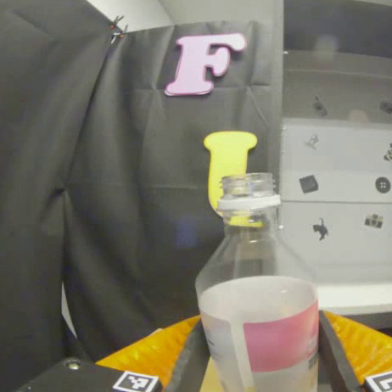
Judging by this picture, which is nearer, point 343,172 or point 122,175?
point 343,172

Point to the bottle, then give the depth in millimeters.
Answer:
(258, 312), 100 millimeters

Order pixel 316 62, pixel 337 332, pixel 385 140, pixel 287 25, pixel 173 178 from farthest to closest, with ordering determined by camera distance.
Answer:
pixel 173 178 > pixel 316 62 > pixel 385 140 > pixel 287 25 > pixel 337 332

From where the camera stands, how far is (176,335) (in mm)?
119

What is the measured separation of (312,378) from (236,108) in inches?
36.82

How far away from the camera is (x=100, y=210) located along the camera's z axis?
0.971 metres

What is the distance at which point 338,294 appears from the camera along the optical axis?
35.6 centimetres

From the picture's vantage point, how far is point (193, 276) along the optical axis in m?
0.861

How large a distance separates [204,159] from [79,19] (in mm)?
987

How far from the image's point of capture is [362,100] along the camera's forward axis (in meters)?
0.577

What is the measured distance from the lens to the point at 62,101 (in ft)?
3.136

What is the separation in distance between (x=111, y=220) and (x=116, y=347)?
61.6 centimetres

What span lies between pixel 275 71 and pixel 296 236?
43.2 cm

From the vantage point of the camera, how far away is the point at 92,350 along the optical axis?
0.967 m

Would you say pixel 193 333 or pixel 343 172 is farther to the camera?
pixel 343 172

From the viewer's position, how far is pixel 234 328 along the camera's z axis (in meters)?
0.102

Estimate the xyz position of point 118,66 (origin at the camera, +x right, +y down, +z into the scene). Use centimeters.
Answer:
(-39.5, -64.9, 107.4)

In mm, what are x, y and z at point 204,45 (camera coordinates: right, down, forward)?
(0, -720, 990)
